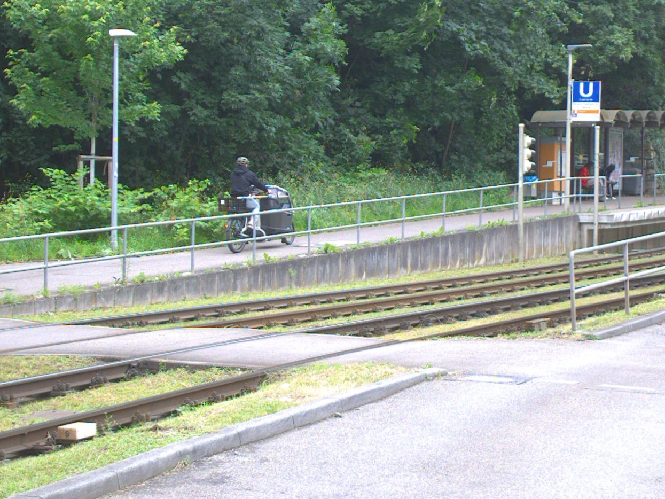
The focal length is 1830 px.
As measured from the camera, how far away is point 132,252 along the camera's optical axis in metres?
33.4

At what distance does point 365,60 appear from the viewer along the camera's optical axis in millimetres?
49393

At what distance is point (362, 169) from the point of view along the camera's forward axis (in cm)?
4618

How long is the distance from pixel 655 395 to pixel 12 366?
6.42 m

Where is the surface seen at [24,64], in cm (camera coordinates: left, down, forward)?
(726, -433, 4339)

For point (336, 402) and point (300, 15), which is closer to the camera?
point (336, 402)

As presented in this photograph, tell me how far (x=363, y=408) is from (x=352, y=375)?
1669 millimetres

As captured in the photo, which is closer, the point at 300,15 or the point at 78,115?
the point at 78,115

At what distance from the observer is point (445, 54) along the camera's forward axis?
48.6 metres

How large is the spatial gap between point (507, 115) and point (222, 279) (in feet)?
81.9

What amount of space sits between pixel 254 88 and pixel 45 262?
398 inches

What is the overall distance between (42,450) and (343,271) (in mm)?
21012

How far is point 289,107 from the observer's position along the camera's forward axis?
141ft

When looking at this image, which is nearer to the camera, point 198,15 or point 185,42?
point 185,42

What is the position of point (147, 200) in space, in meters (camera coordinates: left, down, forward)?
(3.61, -0.95, 35.70)

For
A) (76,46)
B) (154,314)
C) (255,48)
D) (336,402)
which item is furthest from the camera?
(255,48)

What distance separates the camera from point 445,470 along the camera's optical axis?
36.4 feet

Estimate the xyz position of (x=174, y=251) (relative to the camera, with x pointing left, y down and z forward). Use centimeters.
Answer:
(249, 3, 2891)

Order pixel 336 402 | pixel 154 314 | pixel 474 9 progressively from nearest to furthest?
pixel 336 402 < pixel 154 314 < pixel 474 9

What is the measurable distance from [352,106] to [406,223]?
641 cm

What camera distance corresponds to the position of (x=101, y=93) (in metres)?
41.0

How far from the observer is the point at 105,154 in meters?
42.3

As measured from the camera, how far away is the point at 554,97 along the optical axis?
57.8m
